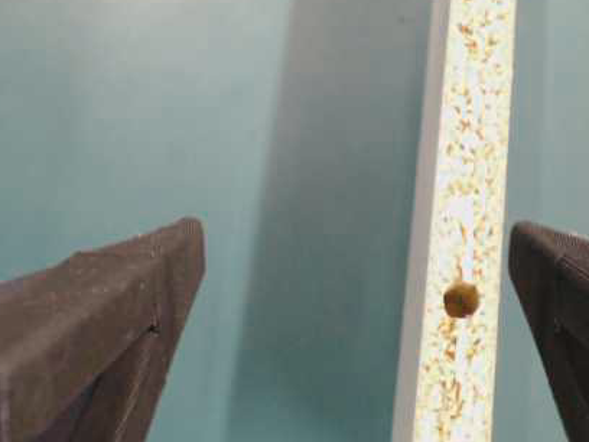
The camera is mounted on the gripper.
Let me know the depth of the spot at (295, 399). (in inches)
9.2 inches from the camera.

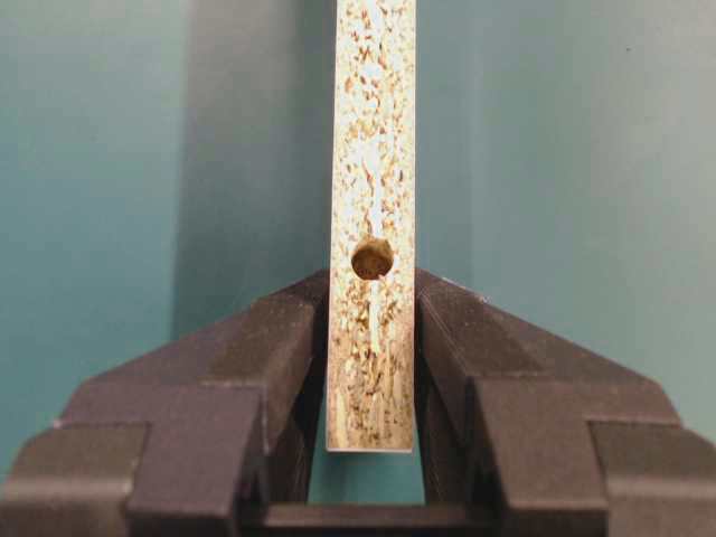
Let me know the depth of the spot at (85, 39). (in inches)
7.4 inches from the camera.

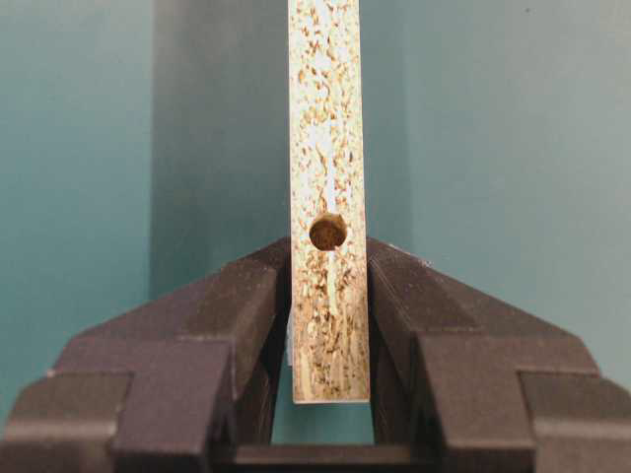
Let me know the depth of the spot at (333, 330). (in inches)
5.8 inches from the camera.

